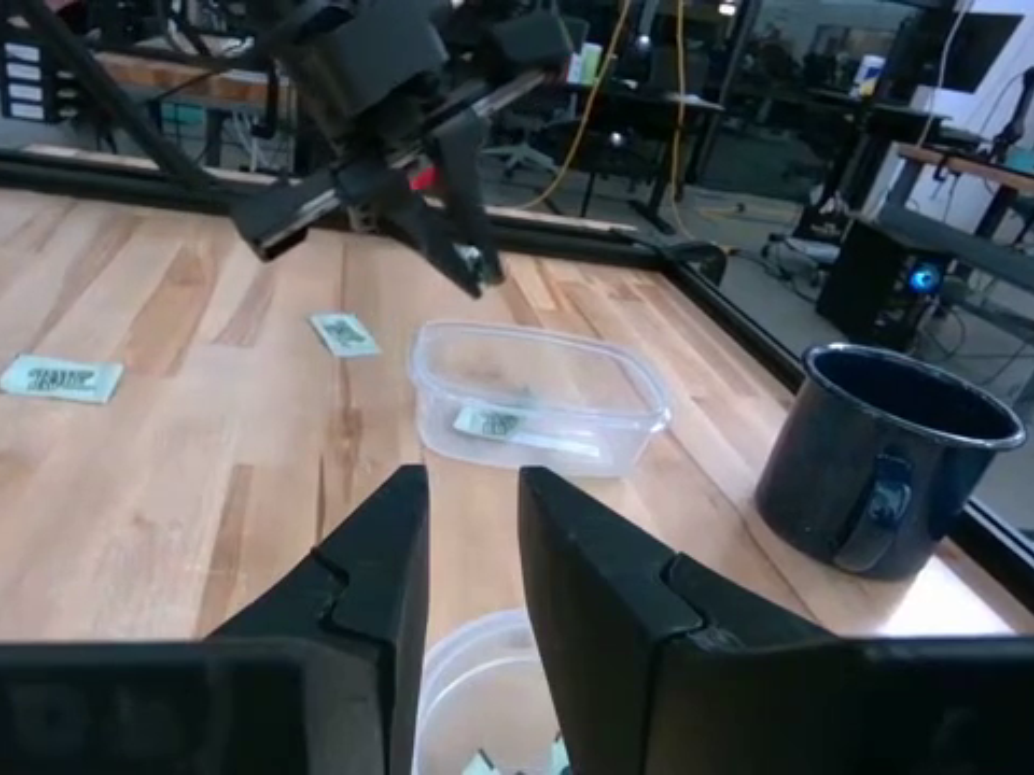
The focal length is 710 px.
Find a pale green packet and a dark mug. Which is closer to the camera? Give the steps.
Pale green packet: at (42, 377), depth ≈ 39.5 cm
Dark mug: at (897, 431), depth ≈ 31.5 cm
Compare the depths: 31.5 < 39.5
Closer: dark mug
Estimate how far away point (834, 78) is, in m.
3.936
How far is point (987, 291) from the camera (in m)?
3.328
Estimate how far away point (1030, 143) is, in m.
3.211
